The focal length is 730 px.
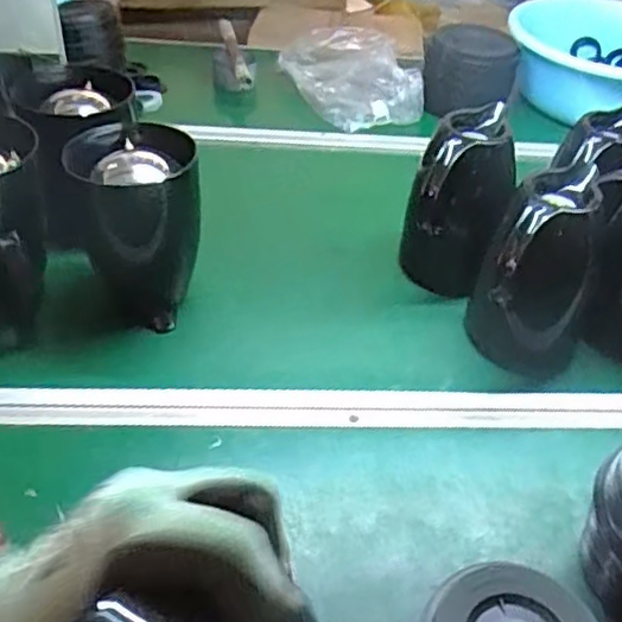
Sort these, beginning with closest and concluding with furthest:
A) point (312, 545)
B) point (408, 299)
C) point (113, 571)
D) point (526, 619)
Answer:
point (113, 571) → point (526, 619) → point (312, 545) → point (408, 299)

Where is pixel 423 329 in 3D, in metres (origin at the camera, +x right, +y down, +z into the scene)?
(0.132, 0.022, 0.861)

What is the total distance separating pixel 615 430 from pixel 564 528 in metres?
0.140

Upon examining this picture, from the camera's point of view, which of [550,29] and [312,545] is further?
[550,29]

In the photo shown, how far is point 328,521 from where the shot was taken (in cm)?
65.6

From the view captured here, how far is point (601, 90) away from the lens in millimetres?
1204

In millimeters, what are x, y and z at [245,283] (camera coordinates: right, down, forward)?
(-80, -35, 905)

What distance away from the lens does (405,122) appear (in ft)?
4.005

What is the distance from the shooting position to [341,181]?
0.991 m

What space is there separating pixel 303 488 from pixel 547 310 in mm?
335

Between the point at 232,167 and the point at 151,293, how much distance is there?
229 mm

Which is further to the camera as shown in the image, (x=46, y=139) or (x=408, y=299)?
(x=408, y=299)

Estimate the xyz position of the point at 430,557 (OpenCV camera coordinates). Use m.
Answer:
(0.102, 0.208, 0.633)

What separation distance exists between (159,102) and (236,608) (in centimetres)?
109.0

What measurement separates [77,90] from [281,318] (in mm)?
355

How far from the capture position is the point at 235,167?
0.994 meters

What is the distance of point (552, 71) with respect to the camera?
1.199 metres

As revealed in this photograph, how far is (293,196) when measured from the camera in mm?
968

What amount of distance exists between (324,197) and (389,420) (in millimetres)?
351

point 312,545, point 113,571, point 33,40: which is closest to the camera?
point 113,571

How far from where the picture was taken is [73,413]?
73.4 centimetres

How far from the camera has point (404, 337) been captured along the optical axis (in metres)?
0.861

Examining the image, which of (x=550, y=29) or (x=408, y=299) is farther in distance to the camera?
(x=550, y=29)
